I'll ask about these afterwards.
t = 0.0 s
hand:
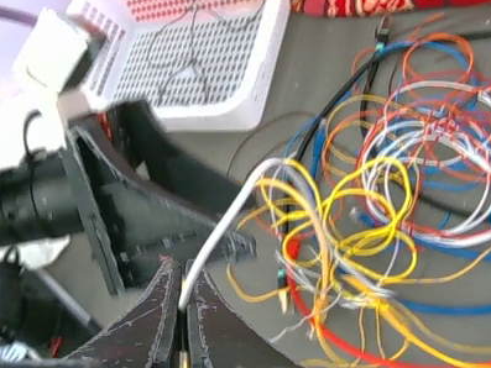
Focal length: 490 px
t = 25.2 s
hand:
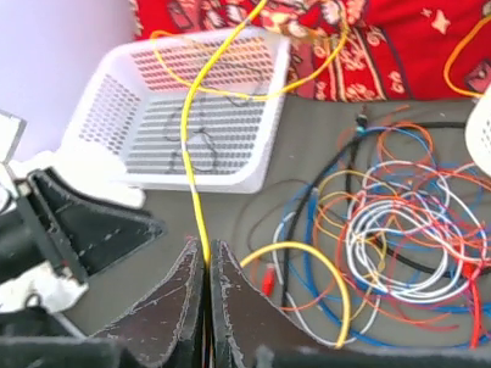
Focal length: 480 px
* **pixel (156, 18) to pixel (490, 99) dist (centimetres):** 52.3
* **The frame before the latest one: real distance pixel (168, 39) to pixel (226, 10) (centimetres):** 10.2
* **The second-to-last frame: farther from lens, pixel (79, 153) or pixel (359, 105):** pixel (359, 105)
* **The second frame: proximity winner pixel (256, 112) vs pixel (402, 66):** pixel (402, 66)
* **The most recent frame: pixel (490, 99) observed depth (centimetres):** 52.6
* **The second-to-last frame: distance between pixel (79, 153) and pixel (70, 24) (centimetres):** 8.2
